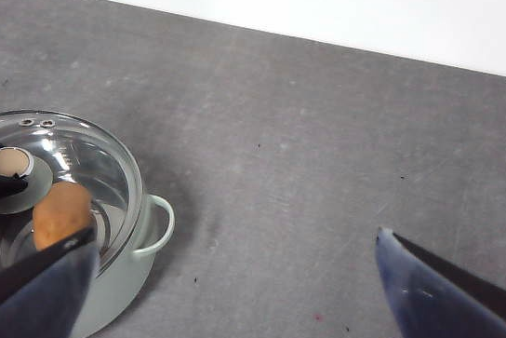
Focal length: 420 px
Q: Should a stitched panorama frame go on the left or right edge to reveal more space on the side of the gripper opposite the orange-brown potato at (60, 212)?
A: right
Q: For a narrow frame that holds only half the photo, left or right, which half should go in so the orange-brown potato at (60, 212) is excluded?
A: right
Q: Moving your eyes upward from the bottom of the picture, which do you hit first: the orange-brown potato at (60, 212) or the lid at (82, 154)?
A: the orange-brown potato
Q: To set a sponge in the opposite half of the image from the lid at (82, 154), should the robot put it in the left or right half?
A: right
